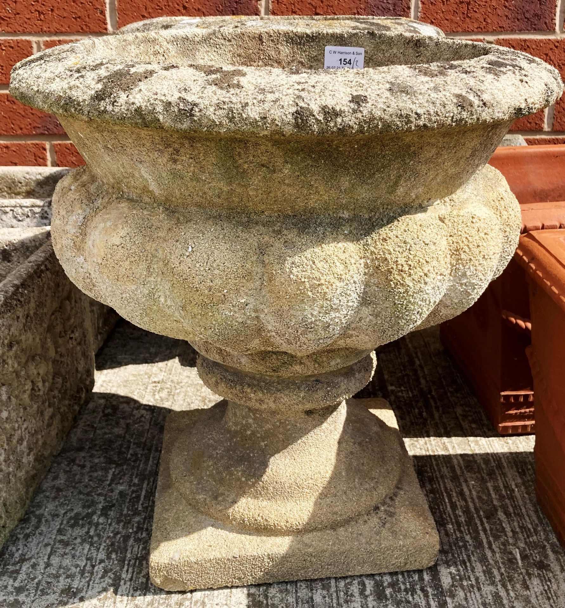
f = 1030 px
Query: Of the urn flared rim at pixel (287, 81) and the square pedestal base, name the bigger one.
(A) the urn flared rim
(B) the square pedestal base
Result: A
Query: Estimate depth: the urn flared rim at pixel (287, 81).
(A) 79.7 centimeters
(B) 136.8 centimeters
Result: A
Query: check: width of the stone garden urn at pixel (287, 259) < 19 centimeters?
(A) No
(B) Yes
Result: A
